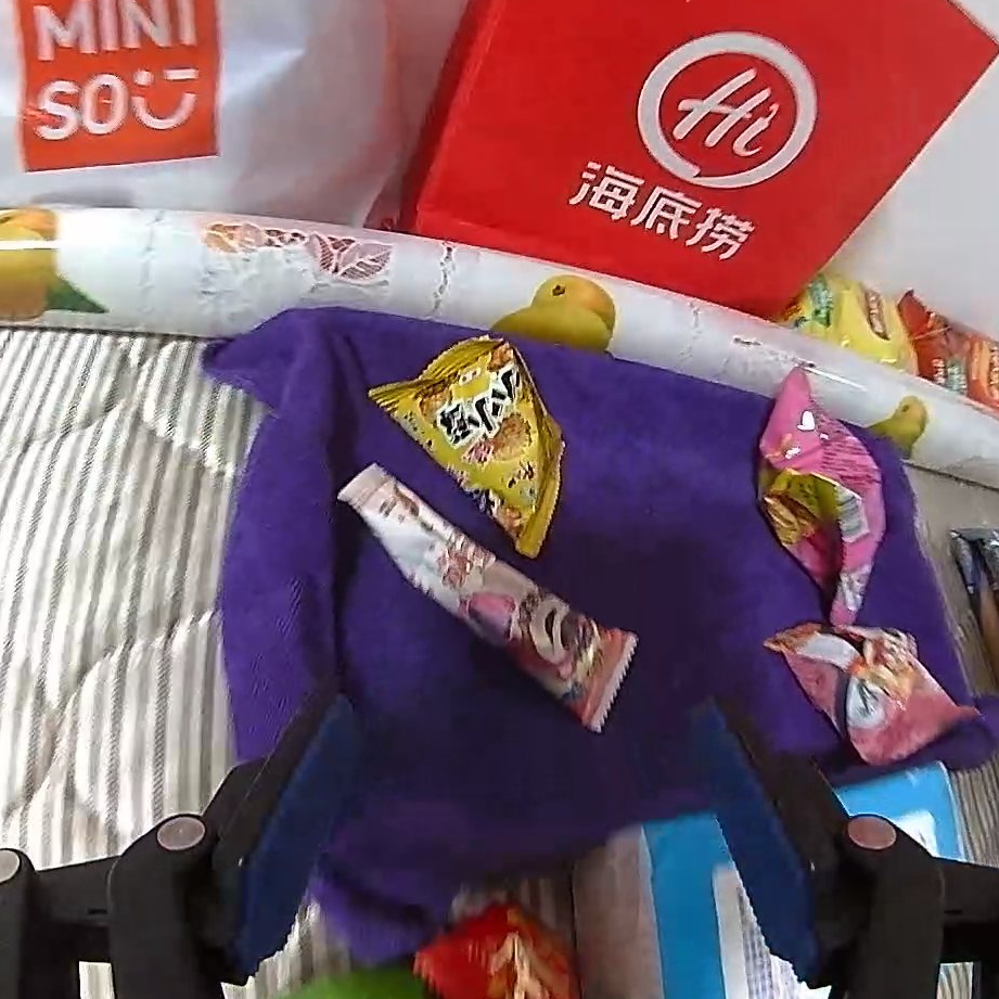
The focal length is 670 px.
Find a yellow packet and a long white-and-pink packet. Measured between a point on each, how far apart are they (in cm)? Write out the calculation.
Yellow packet: pixel (478, 439), depth ≈ 24.9 cm
Long white-and-pink packet: pixel (495, 607), depth ≈ 22.7 cm
Gap in the image plane ≈ 6.1 cm
Depth gap = 24.9 - 22.7 = 2.2 cm
Straight-line distance = √(gap in the image plane² + depth gap²) = √(6.1² + 2.2²) = 6.5 cm
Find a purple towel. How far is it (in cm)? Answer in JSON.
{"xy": [647, 559], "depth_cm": 29.7}
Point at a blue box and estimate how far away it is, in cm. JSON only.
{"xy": [712, 927], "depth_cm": 16.1}
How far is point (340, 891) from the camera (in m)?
0.155
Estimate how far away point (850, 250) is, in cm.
46.3
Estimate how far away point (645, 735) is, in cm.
25.0
